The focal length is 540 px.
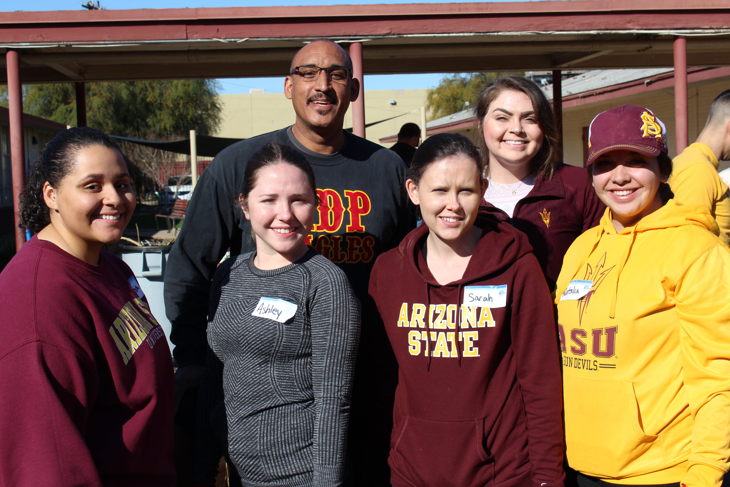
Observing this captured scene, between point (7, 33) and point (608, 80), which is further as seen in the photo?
point (608, 80)

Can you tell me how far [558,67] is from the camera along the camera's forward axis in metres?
9.11

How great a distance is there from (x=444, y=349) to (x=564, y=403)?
48 cm

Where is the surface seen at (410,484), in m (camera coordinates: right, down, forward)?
(0.17, 0.90, 2.02)

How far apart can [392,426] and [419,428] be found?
21 cm

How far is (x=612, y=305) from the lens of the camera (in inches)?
73.5

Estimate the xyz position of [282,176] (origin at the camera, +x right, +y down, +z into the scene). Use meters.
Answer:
(-0.32, -0.26, 2.07)

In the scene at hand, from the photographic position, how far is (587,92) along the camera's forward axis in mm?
12430

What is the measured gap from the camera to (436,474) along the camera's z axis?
1.95 m

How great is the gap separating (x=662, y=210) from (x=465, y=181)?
70 centimetres

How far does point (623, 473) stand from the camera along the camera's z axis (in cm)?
182

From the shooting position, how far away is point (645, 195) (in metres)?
1.98

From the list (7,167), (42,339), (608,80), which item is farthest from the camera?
(7,167)

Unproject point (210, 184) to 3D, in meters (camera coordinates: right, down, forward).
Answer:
(-0.77, -0.29, 2.68)

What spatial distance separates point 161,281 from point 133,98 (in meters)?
27.8

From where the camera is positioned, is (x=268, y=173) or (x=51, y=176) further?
(x=268, y=173)

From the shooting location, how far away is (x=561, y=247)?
246 centimetres

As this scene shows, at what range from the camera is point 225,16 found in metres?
6.14

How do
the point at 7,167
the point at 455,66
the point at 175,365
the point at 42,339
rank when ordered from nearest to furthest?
the point at 42,339 < the point at 175,365 < the point at 455,66 < the point at 7,167

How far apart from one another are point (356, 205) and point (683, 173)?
1788mm

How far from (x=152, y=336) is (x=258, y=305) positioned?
0.38 m

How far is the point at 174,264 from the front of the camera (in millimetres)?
2664
